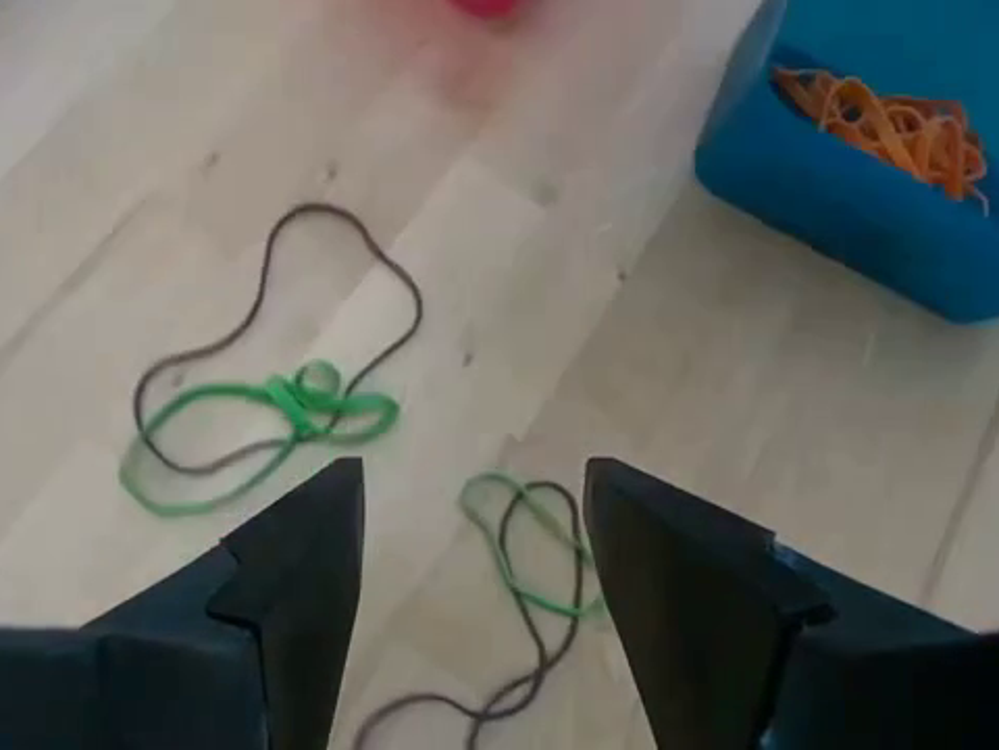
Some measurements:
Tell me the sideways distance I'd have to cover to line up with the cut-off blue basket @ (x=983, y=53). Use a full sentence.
Measured sideways from the fingers, the position of the cut-off blue basket @ (x=983, y=53) is 26.5 cm to the right.
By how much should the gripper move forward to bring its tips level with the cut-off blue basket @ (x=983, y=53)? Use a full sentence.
Along the gripper's pointing direction, the cut-off blue basket @ (x=983, y=53) lies ahead of the fingertips by 26.5 cm.
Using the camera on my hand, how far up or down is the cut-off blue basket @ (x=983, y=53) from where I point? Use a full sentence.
On the wrist cam picture, the cut-off blue basket @ (x=983, y=53) is away from where the fingers aim, vertically, by 9.5 cm up.
